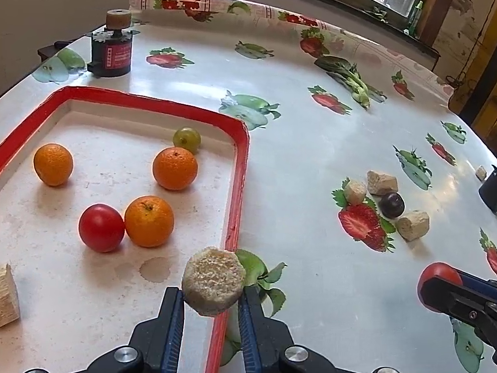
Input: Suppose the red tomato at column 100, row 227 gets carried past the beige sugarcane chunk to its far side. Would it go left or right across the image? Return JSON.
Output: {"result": "right"}
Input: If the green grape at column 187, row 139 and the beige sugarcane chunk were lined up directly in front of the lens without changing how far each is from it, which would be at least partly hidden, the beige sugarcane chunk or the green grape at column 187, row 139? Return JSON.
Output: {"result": "the green grape"}
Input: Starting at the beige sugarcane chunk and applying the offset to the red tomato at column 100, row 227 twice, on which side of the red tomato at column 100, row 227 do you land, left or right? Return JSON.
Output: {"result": "left"}
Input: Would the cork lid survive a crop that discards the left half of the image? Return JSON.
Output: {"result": "no"}
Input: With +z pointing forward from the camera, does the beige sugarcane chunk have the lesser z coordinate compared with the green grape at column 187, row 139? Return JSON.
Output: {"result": "yes"}
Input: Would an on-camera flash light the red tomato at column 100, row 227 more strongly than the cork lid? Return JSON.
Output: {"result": "yes"}
